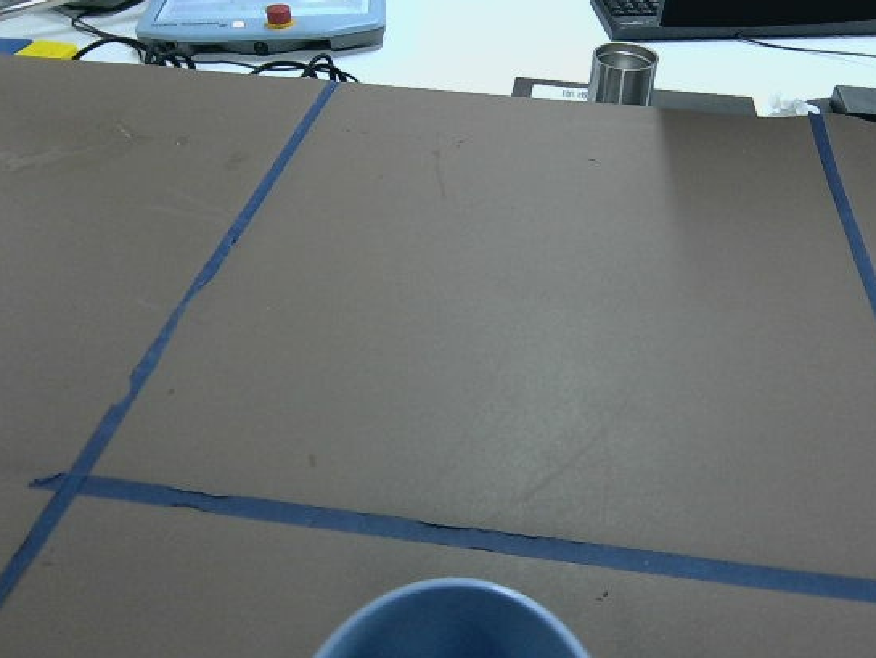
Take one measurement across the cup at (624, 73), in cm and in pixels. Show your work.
True size ≈ 5.3 cm
Edge pixels: (590, 70), (652, 77)
Apparent size = √((652 - 590)² + (77 - 70)²) = 62 px
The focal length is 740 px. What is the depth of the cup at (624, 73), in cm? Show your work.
Distance from the camera = focal length × true size / apparent size = 740 × 5.3 / 62 = 63.3 cm
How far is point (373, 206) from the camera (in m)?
0.500
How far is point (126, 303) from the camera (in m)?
0.426
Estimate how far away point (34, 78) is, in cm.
62.7
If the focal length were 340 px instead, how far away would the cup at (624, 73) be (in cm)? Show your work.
Distance from the camera = focal length × true size / apparent size = 340 × 5.3 / 62 = 29.1 cm
